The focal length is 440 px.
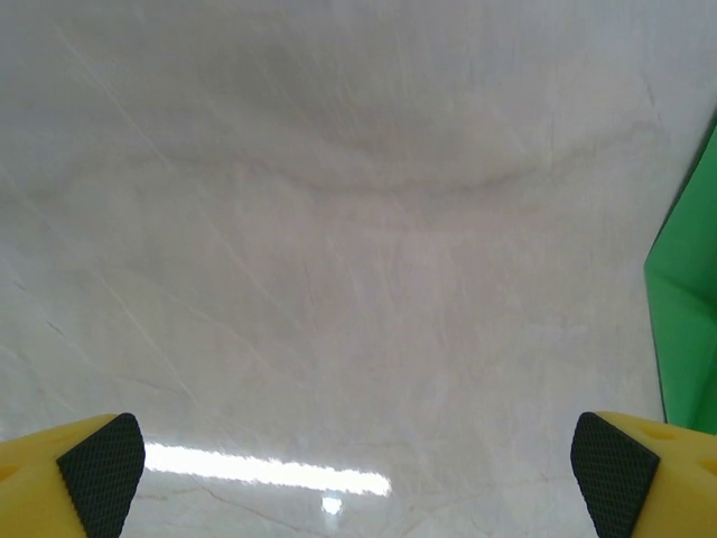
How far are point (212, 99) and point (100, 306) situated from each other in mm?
76

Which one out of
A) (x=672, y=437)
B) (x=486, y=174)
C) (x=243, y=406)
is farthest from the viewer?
(x=486, y=174)

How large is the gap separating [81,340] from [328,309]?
8.3 cm

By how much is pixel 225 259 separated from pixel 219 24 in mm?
76

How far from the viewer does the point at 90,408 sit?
0.143 m

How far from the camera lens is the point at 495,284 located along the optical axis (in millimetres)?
192

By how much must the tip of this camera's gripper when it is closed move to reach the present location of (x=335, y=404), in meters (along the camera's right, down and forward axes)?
(-0.007, 0.018, 0.081)

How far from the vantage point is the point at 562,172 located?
0.640 ft

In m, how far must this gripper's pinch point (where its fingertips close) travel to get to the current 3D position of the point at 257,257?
0.081

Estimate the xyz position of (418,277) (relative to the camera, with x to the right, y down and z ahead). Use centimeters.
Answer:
(2.7, 0.3, 17.8)

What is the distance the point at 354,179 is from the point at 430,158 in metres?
0.033

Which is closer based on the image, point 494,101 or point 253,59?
point 253,59

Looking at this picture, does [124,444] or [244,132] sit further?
[244,132]

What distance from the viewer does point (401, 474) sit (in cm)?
19.0

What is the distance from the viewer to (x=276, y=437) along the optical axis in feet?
0.549

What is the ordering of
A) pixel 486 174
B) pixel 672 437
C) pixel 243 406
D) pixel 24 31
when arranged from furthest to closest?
pixel 486 174
pixel 243 406
pixel 24 31
pixel 672 437

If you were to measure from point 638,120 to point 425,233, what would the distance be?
123mm

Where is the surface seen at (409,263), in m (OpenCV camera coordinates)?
(0.023, -0.003, 0.176)

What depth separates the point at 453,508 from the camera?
0.203m

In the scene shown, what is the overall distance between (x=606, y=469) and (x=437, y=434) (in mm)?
117

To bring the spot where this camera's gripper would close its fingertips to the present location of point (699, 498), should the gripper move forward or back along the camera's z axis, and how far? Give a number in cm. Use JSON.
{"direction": "back", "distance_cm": 3.2}

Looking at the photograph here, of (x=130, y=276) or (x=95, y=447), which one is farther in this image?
(x=130, y=276)

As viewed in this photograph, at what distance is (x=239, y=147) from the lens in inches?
5.79

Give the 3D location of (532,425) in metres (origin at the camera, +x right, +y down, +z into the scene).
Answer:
(0.088, 0.075, 0.212)

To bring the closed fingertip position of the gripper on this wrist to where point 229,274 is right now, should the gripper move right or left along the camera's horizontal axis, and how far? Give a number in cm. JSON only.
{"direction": "left", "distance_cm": 4.3}

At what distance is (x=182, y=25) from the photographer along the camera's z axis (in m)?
0.136

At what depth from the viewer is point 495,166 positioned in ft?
0.599
